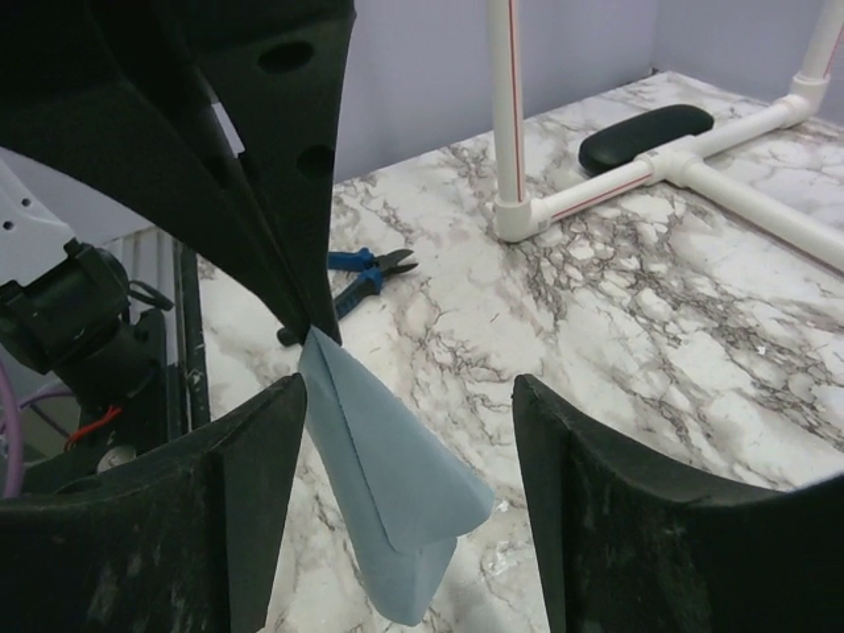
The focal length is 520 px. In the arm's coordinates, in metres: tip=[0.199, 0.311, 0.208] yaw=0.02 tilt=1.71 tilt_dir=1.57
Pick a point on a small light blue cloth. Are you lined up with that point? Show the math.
Small light blue cloth: at (409, 497)
Spot straight below the gripper: (405, 387)
Gap right in the image ≈ -0.008 m
Gap up in the image ≈ -0.006 m
Image right, in the arm's axes = (cos(yaw), sin(yaw)) = (cos(0.02), sin(0.02)) = (1.000, 0.020)
Image up, in the arm's axes = (-sin(yaw), cos(yaw)) = (-0.020, 1.000)
Move = gap right × image right + gap up × image up = -0.008 × (1.000, 0.020) + (-0.006) × (-0.020, 1.000) = (-0.008, -0.006) m
New position = tip + move = (0.199, 0.311) + (-0.008, -0.006) = (0.191, 0.305) m
Length of the move = √((-0.008)² + (-0.006)²) = 0.010 m
Lined up (within 0.02 m)? 0.010 < 0.02, so yes
